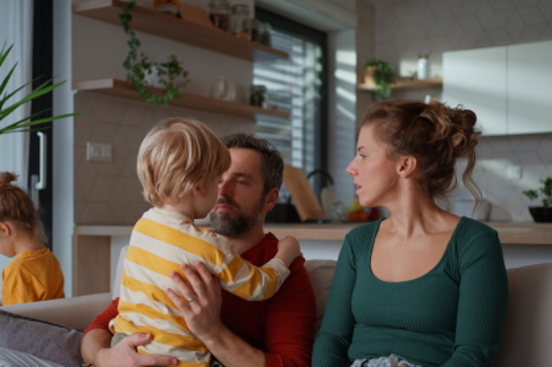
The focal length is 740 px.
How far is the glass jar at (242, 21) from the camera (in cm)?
407.4
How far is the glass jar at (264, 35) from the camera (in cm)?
428.9
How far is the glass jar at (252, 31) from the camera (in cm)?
418.4
